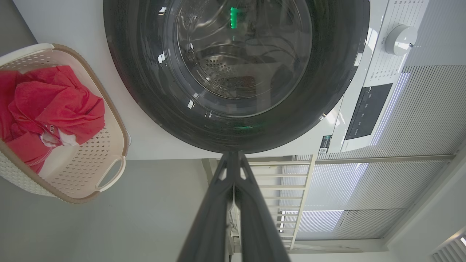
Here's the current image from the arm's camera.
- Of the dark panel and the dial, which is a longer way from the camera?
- the dark panel
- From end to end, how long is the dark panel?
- about 142 millimeters
